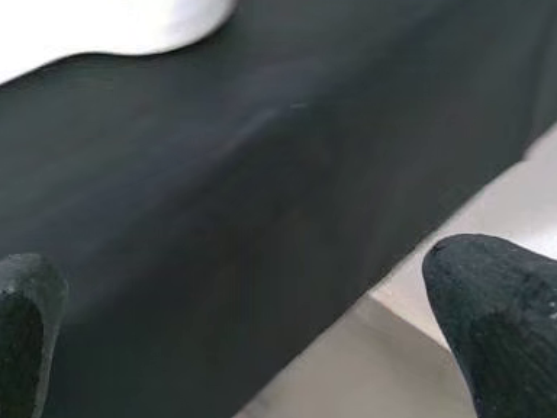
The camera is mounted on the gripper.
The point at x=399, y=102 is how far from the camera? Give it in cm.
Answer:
about 22.6 cm
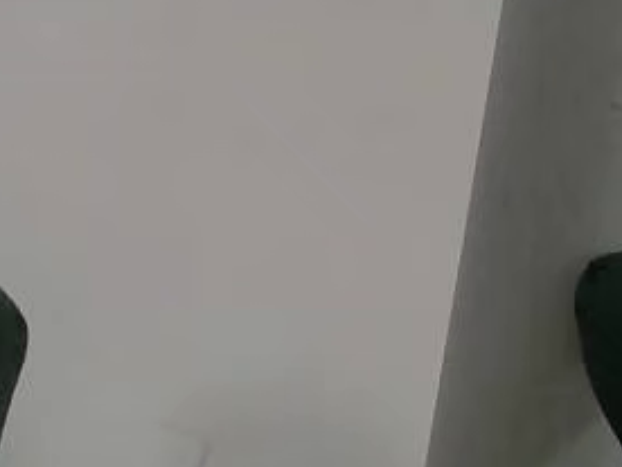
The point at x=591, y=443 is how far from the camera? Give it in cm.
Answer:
about 10.5 cm
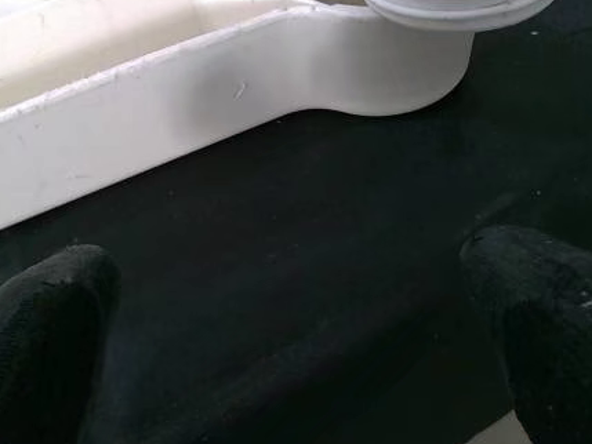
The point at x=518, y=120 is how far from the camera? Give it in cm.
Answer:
about 18.3 cm
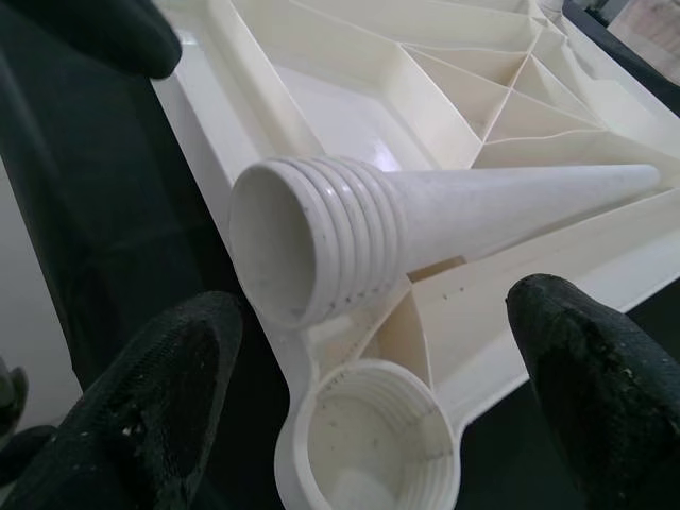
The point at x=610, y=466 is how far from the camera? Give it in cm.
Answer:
about 6.3 cm
